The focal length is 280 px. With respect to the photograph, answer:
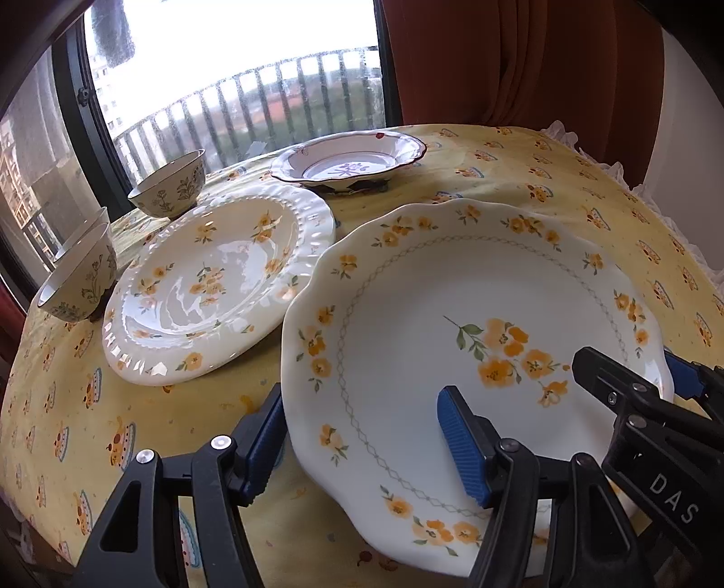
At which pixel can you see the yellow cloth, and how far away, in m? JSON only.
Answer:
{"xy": [520, 182], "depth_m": 0.256}

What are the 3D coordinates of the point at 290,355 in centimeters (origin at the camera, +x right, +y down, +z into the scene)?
(-3.0, 1.6, 11.0)

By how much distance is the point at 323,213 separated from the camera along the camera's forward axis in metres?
0.187

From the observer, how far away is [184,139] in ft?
4.453

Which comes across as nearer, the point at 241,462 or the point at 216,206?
the point at 241,462

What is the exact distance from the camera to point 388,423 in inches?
4.51

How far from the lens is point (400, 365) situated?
0.435ft

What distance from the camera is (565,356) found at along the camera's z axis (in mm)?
126

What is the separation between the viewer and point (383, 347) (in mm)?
135

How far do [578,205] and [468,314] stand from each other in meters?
0.238

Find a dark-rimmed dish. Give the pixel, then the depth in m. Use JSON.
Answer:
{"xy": [354, 163], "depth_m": 0.302}

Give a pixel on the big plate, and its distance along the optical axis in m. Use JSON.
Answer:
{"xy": [453, 352], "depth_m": 0.138}

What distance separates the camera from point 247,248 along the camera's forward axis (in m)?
0.217

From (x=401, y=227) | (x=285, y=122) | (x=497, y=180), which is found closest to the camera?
(x=401, y=227)

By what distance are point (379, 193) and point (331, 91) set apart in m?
1.788

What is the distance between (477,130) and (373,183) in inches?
11.88

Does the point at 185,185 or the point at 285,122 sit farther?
the point at 285,122

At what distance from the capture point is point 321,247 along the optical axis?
163mm

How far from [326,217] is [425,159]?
0.679ft

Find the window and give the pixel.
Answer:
[236,76]

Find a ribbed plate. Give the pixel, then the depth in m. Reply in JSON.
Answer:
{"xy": [217, 289], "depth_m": 0.194}

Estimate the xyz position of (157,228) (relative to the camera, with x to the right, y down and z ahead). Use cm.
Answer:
(-29.6, -12.5, 30.1)
